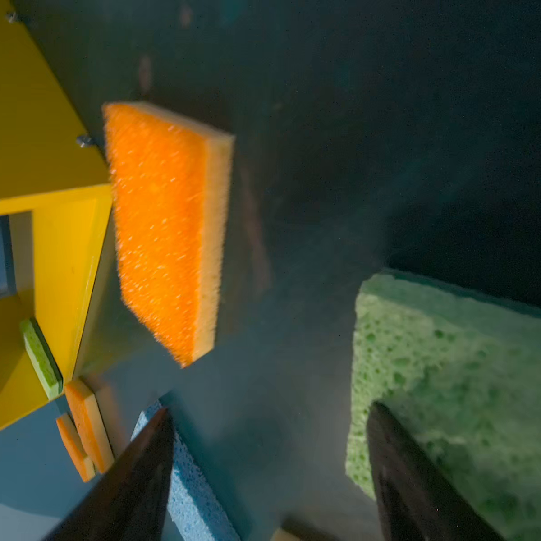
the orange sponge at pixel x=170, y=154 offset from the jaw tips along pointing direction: 6.7 centimetres
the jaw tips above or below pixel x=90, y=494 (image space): above
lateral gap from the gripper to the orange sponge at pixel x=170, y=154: left by 3.6 centimetres
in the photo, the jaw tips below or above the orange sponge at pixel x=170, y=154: below
